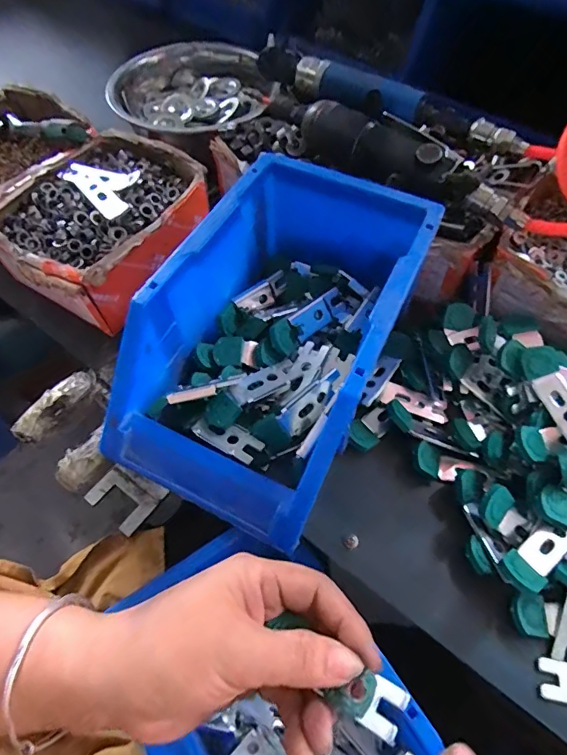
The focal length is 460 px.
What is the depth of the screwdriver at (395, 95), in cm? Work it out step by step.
Edges: (260, 57), (526, 154)
Actual span across the view ≈ 26.4 cm
Apparent span = √((526 − 260)² + (154 − 57)²) = 283 px
Depth = focal length × actual span / apparent span = 460 × 26.4 / 283 = 42.9 cm
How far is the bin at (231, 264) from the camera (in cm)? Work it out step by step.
Edges: (335, 172), (187, 500)
Actual span across the view ≈ 25.7 cm
Apparent span = √((335 − 187)² + (500 − 172)²) = 360 px
Depth = focal length × actual span / apparent span = 460 × 25.7 / 360 = 32.8 cm
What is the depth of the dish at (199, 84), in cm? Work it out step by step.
Edges: (104, 89), (273, 89)
Actual span across the view ≈ 19.0 cm
Apparent span = 273 − 104 = 169 px
Depth = focal length × actual span / apparent span = 460 × 19.0 / 169 = 51.7 cm
